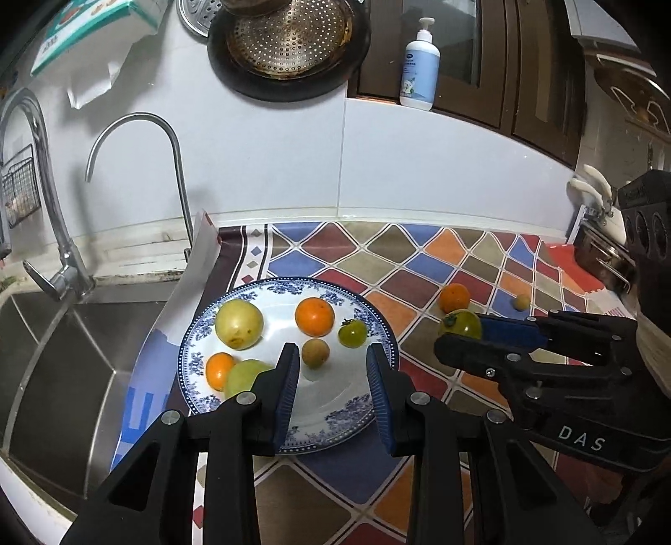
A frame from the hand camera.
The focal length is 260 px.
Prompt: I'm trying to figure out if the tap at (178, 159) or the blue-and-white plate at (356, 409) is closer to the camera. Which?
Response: The blue-and-white plate.

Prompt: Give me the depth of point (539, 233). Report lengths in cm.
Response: 51.1 centimetres.

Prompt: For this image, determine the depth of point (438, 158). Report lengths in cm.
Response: 38.5 centimetres.

